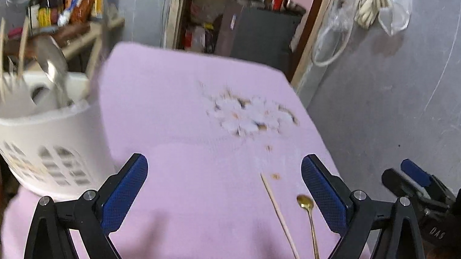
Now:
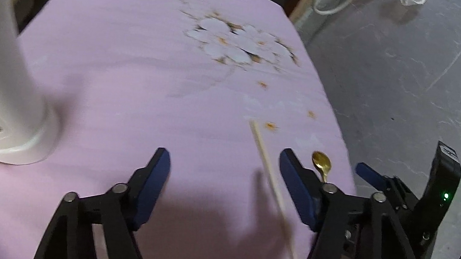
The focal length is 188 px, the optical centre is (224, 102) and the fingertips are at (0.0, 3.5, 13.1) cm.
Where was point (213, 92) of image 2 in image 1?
[231, 159]
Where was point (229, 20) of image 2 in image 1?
[239, 97]
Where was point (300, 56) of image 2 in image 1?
[299, 117]
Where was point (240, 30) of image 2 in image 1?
[249, 105]
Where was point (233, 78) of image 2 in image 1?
[246, 146]
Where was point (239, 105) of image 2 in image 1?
[252, 167]
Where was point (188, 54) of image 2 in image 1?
[210, 131]
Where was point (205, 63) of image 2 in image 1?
[224, 136]
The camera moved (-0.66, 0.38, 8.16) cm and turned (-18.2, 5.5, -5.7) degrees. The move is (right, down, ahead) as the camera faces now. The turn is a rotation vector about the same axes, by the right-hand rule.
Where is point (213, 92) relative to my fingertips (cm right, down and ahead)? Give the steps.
In image 1: (231, 159)
Lens distortion: small
Corrected for the turn = (231, 159) rotated by (18.2, -5.5, 5.7) degrees = (210, 97)
Disparity in y = 97 − 92 = 5 px, too small to triangulate
Estimated depth ≈ 18.4 cm
Right of the camera = (x − centre x) × depth / focal length = (213 − 224) × 18.4 / 188 = -1.1 cm
Down from the camera = (y − centre y) × depth / focal length = (92 − 102) × 18.4 / 188 = -1.0 cm
Offset = (right, down, depth) − fingertips = (-1.1, -1.0, 18.4) − (0.0, 3.5, 13.1) = (-1.1, -4.5, 5.3) cm
If I closed now, would that point be between the fingertips? no
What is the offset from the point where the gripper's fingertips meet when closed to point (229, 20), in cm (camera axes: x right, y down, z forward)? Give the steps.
In image 1: (239, 97)
Lens distortion: too large to triangulate
Estimated depth ≈ 29.1 cm
Right of the camera ≈ 0.7 cm
Down from the camera ≈ -13.5 cm
Offset = (right, down, depth) − fingertips = (0.7, -13.5, 29.1) − (0.0, 3.5, 13.1) = (0.7, -17.0, 16.0) cm
If I closed now, would that point be between the fingertips? no
